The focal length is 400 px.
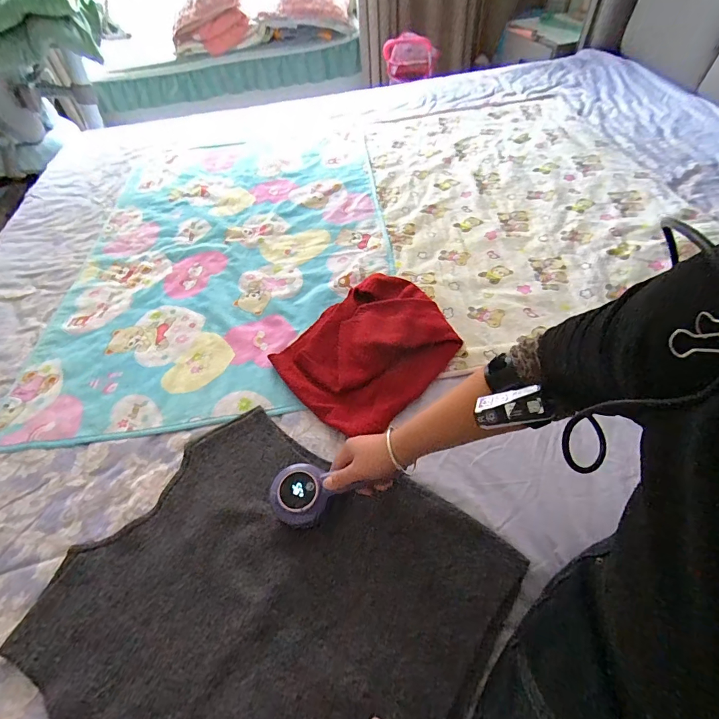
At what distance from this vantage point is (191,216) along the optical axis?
112.6 centimetres

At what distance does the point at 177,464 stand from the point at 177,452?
0.022 meters

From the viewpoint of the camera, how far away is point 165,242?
1.057 m

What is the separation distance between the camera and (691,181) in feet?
3.420

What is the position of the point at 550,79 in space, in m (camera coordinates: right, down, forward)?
(0.757, -1.111, 1.567)

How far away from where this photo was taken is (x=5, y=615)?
0.520 metres

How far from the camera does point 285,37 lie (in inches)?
89.11

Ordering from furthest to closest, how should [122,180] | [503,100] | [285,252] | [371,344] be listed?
[503,100], [122,180], [285,252], [371,344]

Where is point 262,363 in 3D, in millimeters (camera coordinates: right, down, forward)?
(-178, 7, 745)

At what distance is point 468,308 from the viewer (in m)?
0.801

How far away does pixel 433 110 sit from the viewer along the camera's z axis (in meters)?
1.466

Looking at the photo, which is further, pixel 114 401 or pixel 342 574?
pixel 114 401

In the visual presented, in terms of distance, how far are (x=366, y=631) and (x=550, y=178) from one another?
3.796 feet

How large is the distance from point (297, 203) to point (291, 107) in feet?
2.182

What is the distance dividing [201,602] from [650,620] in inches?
18.79

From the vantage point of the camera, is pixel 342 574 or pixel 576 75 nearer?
pixel 342 574

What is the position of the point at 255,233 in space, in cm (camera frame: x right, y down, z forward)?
(-26.8, -32.6, 104.0)

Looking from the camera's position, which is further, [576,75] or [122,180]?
[576,75]

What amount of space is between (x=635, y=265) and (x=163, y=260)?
3.571 feet

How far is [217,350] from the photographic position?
0.783 metres

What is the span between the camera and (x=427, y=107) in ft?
4.872

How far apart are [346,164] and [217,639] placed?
1.214m

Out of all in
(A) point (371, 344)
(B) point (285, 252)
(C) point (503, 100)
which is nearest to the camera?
(A) point (371, 344)
